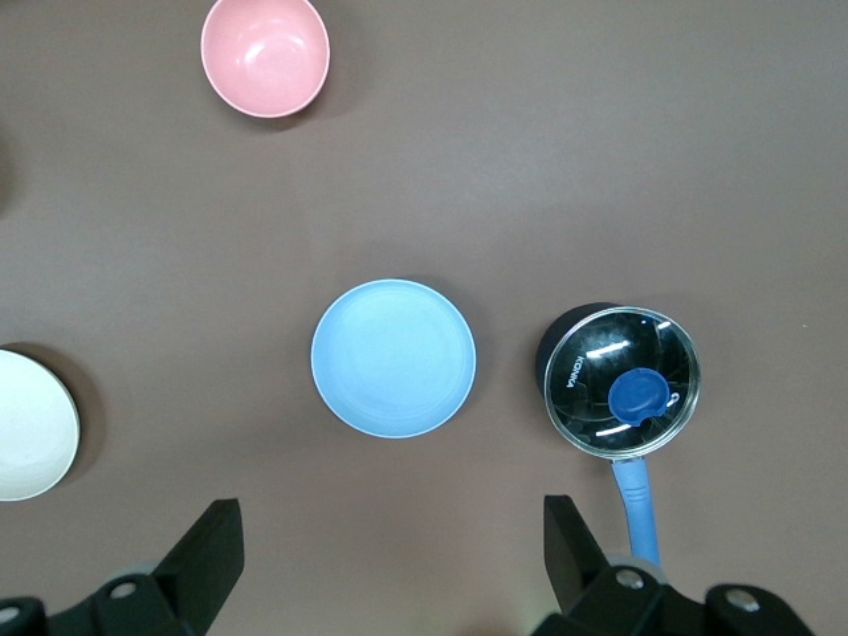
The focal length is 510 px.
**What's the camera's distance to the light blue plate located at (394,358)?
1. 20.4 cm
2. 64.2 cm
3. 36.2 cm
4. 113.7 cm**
2. 64.2 cm

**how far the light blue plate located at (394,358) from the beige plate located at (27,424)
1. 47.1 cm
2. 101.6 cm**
1. 47.1 cm

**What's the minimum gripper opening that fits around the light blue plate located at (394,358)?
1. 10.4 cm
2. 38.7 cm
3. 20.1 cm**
3. 20.1 cm

